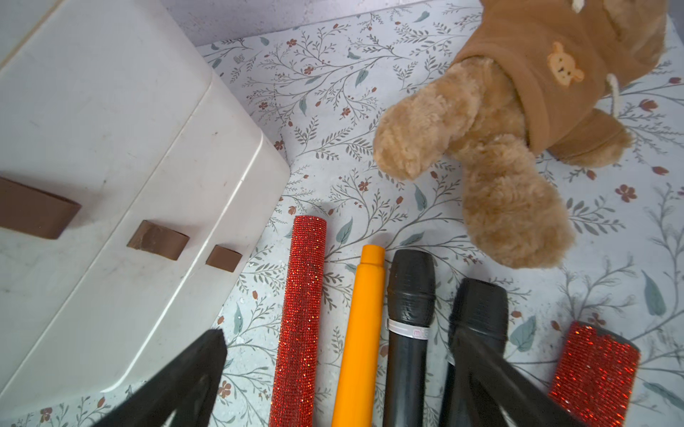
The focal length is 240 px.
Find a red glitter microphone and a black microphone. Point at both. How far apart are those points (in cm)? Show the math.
Red glitter microphone: pixel (298, 346), depth ≈ 22.6 cm
Black microphone: pixel (412, 297), depth ≈ 21.2 cm
Offset across the image ≈ 11.4 cm
Depth offset = 22.6 − 21.2 = 1.4 cm
Total distance = √(offset across the image² + depth offset²) = √(11.4² + 1.4²) = 11.5 cm
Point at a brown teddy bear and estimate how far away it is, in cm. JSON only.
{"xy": [509, 104], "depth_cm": 21.6}
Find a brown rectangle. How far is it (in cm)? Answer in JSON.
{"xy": [155, 239], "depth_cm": 18.6}
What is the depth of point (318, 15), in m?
0.440
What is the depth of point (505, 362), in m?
0.075
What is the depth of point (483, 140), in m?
0.221
